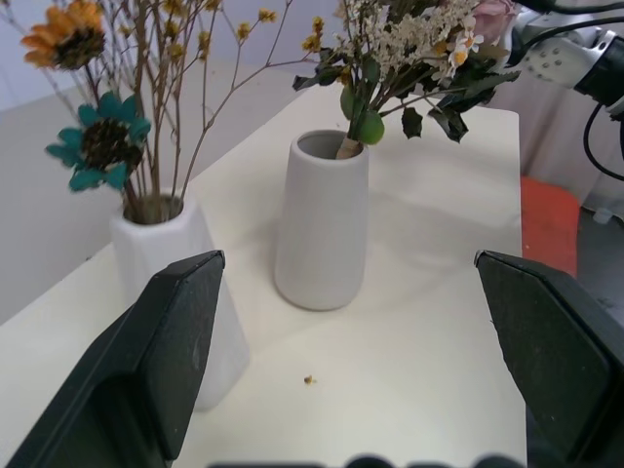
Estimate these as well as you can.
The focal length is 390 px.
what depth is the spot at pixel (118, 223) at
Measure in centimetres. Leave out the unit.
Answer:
18.3
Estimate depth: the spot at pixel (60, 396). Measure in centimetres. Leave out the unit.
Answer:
5.7
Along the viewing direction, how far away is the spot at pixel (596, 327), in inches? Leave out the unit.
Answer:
2.5
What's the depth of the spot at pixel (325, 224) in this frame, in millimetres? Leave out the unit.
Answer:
279
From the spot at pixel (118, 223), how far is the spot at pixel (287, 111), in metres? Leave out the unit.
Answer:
0.459
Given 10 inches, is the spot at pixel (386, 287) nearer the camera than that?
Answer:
Nope.
